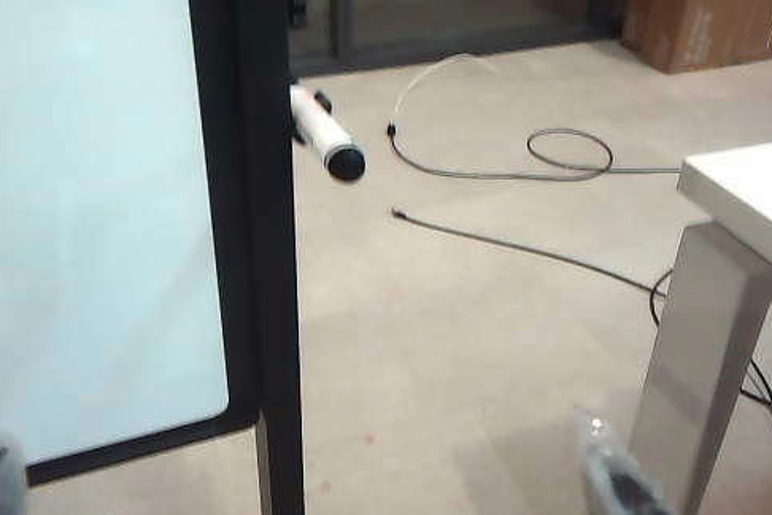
How much reach is still needed along the approach axis to get level with the whiteboard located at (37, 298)? Answer: around 178 mm
Which side would I find the whiteboard on relative to my fingers, left or right? Answer: left
